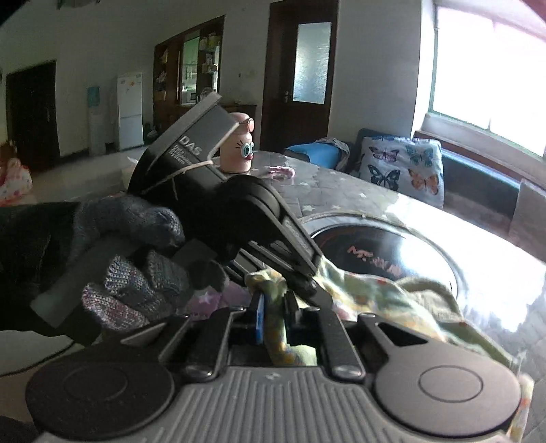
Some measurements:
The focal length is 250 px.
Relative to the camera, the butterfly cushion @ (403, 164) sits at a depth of 1482 millimeters.
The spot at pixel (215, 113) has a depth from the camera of 165 millimeters.
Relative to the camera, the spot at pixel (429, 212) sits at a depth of 529 millimeters.
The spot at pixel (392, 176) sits 1480 millimeters from the camera.
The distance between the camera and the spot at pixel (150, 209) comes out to 140 millimeters.
